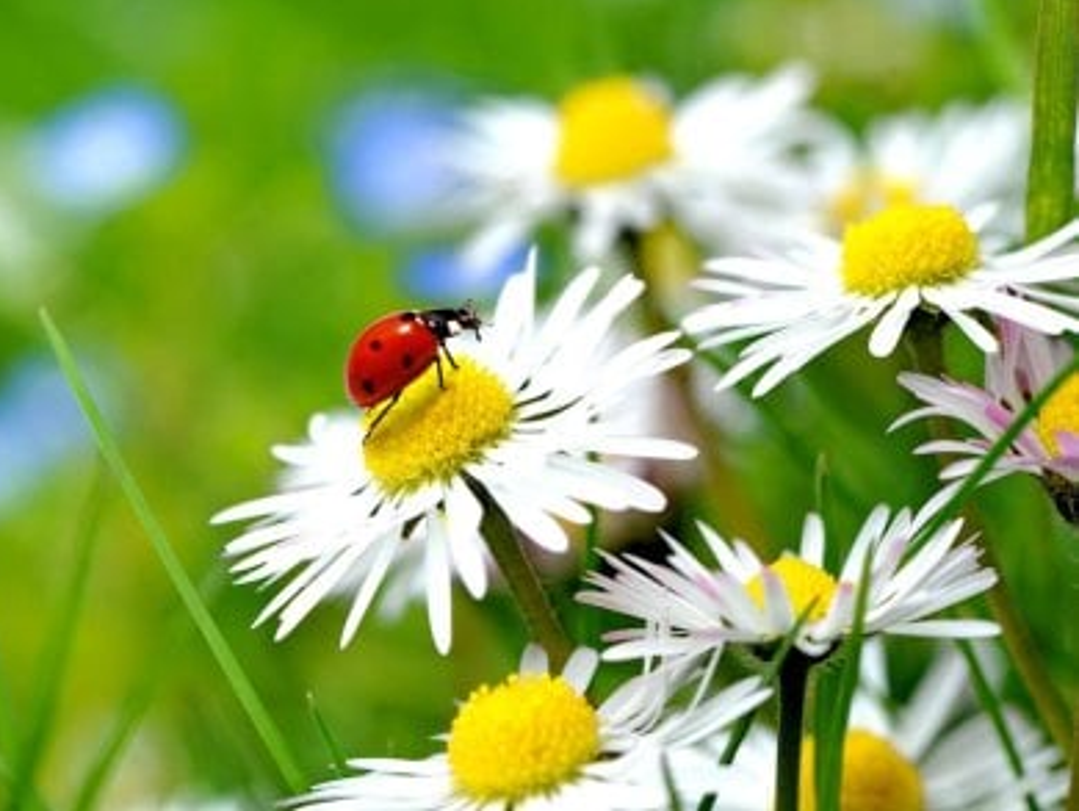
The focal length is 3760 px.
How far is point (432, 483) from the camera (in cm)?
18.7
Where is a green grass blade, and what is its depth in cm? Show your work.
Location: (175, 566)
Opposite edges: (42, 311), (297, 787)
Apparent size = √((297 - 42)² + (787 - 311)²) = 540 px
True size ≈ 2.7 cm
Distance from the camera = focal length · true size / apparent size = 3760 · 2.7 / 540 = 18.8 cm
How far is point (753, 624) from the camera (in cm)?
17.0
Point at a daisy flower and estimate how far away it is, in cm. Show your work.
Location: (463, 460)
Opposite edges: (253, 582), (673, 333)
Apparent size = √((673 - 253)² + (582 - 333)²) = 488 px
True size ≈ 2.4 cm
Distance from the camera = focal length · true size / apparent size = 3760 · 2.4 / 488 = 18.5 cm
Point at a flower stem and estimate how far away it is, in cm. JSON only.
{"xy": [524, 582], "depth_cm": 18.6}
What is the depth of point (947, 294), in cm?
19.0
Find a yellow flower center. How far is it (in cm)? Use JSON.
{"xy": [521, 740], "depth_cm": 17.4}
